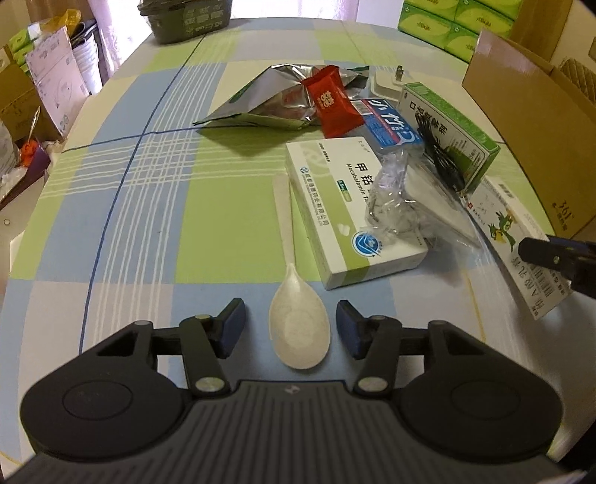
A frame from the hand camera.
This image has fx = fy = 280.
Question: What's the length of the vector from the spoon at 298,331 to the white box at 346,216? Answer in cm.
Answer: 7.9 centimeters

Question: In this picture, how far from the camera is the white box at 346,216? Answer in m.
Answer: 0.178 meters

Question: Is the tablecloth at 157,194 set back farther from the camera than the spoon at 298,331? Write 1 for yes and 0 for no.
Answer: 1

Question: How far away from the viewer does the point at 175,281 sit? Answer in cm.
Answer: 17.6 centimeters

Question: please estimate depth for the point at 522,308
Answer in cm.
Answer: 17.1 centimeters

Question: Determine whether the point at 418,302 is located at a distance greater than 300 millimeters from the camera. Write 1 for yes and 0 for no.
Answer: 0

